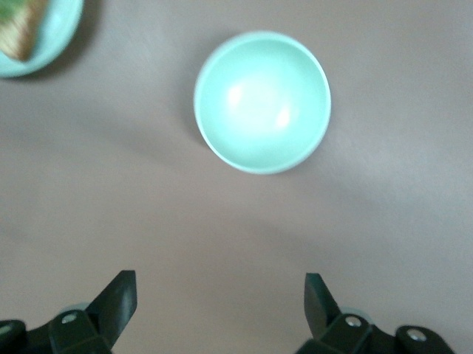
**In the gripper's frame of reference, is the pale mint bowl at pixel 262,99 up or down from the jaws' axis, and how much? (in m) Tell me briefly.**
It's 0.140 m up in the gripper's frame.

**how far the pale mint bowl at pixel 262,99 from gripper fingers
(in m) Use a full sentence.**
The straight-line distance between the gripper tips and the pale mint bowl at pixel 262,99 is 0.231 m.

